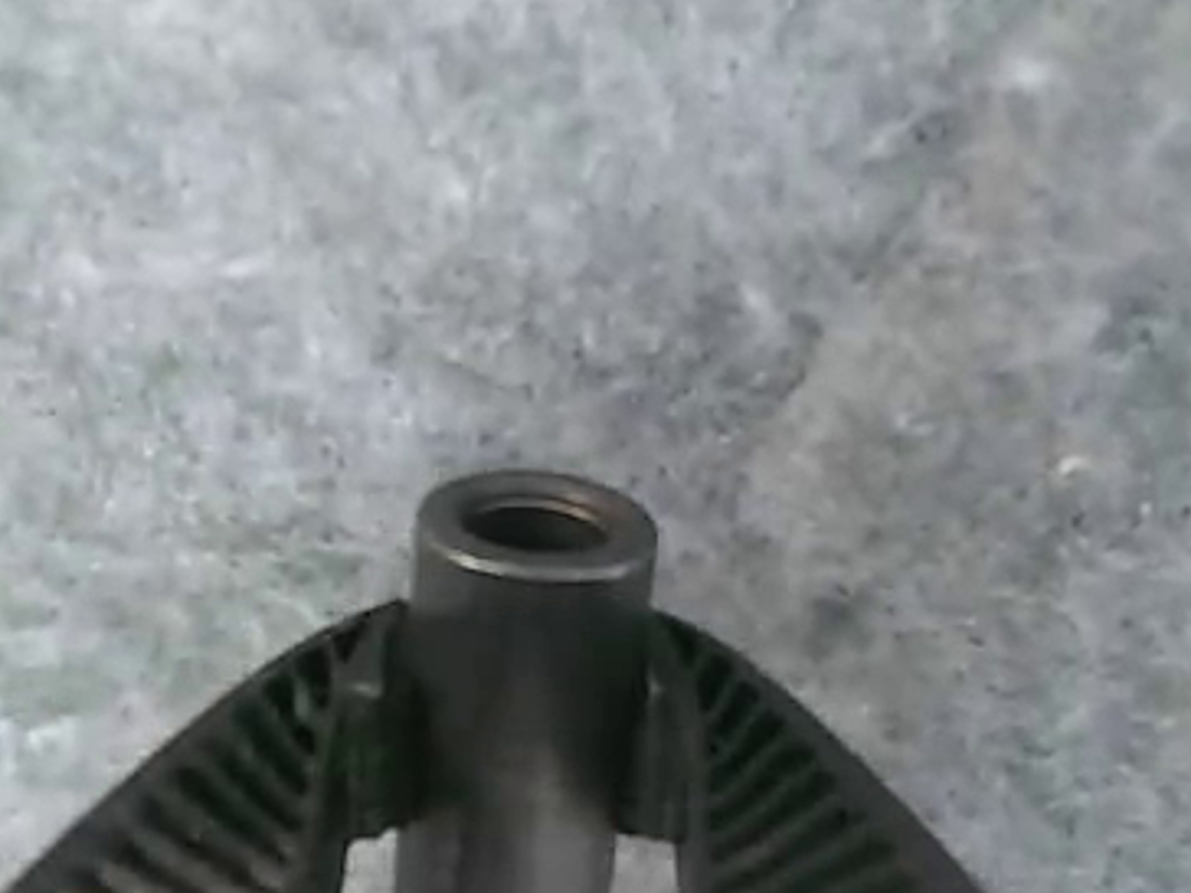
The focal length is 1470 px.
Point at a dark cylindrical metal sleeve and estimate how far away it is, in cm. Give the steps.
Pixel: (531, 560)
Endpoints: (423, 705), (634, 726)
Span in the image = sqrt((634 - 423)**2 + (726 - 705)**2) = 212 px
Physical span ~ 1.7 cm
Depth = focal length * physical span / span in the image = 1470 * 1.7 / 212 = 11.8 cm
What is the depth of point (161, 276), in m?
0.128
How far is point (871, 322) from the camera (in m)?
0.131
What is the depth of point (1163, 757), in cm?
14.0
